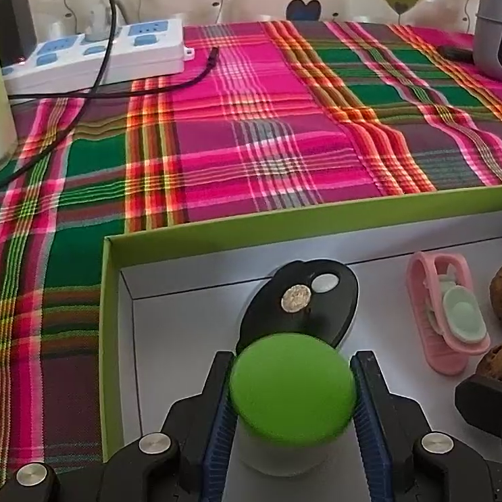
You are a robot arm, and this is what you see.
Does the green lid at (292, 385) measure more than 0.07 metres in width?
No.
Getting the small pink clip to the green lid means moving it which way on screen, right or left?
Left.
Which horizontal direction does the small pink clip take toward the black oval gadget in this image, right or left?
Left.
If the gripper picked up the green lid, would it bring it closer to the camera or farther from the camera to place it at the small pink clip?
Farther.
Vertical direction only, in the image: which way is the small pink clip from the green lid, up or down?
Up.
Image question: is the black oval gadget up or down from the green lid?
Up.
